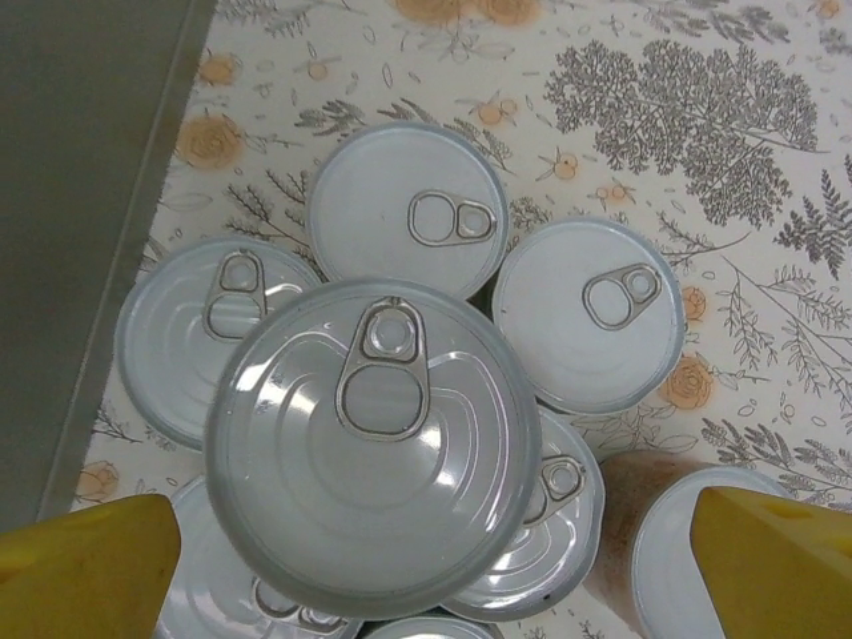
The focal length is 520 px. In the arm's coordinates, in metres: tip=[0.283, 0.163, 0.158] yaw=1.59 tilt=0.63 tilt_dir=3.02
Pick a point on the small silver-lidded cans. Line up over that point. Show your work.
Small silver-lidded cans: at (364, 439)
Going straight down, the gripper lands at: (425, 499)
Error right in the image ≈ -0.013 m
Error up in the image ≈ 0.013 m
Image right, in the arm's axes = (cos(yaw), sin(yaw)) = (cos(1.59), sin(1.59)) = (-0.019, 1.000)
Image up, in the arm's axes = (-sin(yaw), cos(yaw)) = (-1.000, -0.019)
Move = error right × image right + error up × image up = -0.013 × (-0.019, 1.000) + 0.013 × (-1.000, -0.019) = (-0.013, -0.013) m
New position = tip + move = (0.283, 0.163) + (-0.013, -0.013) = (0.270, 0.150) m
Distance to move = √((-0.013)² + (-0.013)²) = 0.018 m
Lined up already (within 0.02 m)? 0.018 < 0.02, so yes
